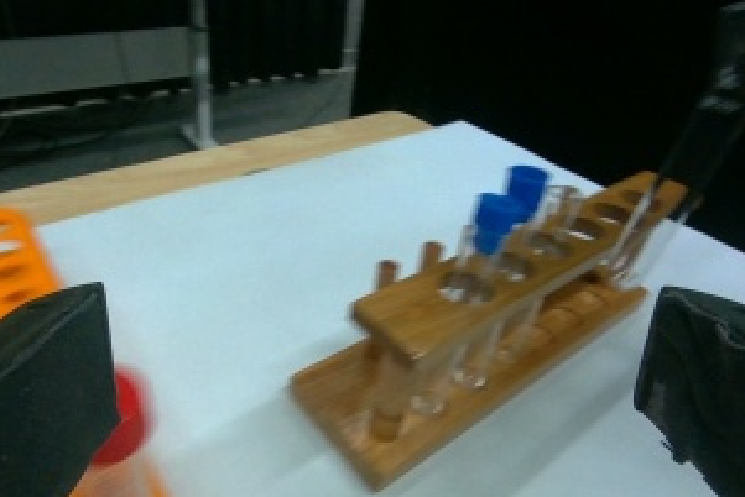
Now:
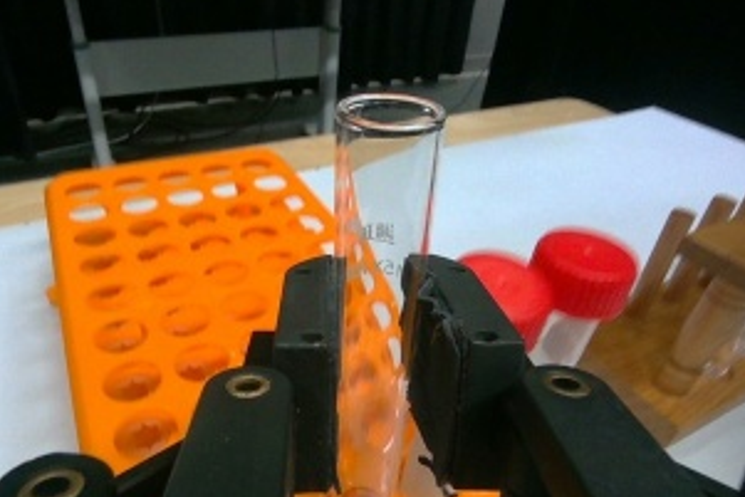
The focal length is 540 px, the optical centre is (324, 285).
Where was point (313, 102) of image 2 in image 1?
[191, 102]
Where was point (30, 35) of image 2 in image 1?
out of view
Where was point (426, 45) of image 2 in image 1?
[304, 41]
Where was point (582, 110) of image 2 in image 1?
[404, 123]
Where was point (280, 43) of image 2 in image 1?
[145, 43]
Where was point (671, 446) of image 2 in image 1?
[385, 488]
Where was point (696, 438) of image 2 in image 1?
[410, 477]
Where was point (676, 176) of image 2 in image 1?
[465, 194]
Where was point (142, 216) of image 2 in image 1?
out of view
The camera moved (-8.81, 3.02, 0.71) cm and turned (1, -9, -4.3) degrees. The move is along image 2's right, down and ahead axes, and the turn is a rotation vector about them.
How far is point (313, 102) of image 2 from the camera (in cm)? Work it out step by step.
In image 1: (191, 102)
Lens distortion: small
With the camera's turn undone = (191, 102) rotated by (-1, 9, 4.3) degrees = (292, 111)
Parallax in x = 292 - 313 = -21 px
Pixels from centre = 292 - 324 = -32 px
Depth = (focal length · move right - pixels from centre · move ahead) / parallax = (540 · (-8.81) - (-32) · 0.71) / (-21) = (-4757.4 - (-22.72)) / (-21) = -4734.68 / (-21) = 225.5 cm
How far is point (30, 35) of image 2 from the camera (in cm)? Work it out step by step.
In image 1: out of view, so can't triangulate
Depth by eye ≈ 175.9 cm
